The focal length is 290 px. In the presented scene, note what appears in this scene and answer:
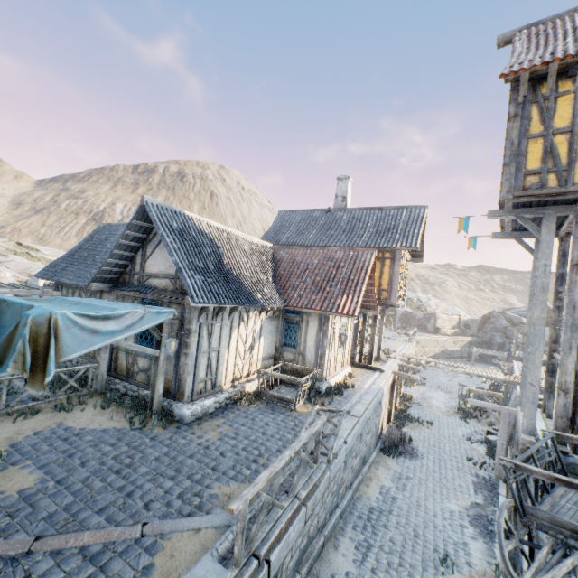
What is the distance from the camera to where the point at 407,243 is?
612 inches

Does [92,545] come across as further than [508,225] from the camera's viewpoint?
No

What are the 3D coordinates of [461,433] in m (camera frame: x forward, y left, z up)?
(17.19, -10.23, -8.62)

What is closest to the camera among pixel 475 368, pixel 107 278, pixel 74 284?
pixel 107 278

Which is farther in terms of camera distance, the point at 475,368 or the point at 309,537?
the point at 475,368

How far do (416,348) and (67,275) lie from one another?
37212 mm

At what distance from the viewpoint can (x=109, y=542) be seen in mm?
4309

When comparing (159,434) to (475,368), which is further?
(475,368)

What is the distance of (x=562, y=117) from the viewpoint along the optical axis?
22.2 ft

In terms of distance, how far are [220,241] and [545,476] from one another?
10.8 m

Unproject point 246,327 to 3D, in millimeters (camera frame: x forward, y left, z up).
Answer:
(10797, 1603, -1434)

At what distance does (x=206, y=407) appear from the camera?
883 centimetres

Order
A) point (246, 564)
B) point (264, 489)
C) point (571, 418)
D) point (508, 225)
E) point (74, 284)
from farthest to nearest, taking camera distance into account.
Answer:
point (74, 284) > point (508, 225) > point (571, 418) > point (264, 489) > point (246, 564)

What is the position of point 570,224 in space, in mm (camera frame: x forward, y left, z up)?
(8016, -7803, 1791)

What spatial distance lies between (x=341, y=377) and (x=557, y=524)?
925cm

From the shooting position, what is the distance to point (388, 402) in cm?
1666

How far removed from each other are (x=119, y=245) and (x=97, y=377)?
14.4 feet

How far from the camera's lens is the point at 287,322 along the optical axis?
504 inches

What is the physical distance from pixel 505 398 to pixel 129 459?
81.8 feet

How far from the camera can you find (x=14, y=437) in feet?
21.7

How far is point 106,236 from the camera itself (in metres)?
14.0

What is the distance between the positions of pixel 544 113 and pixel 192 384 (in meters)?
11.6

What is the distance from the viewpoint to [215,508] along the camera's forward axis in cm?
519
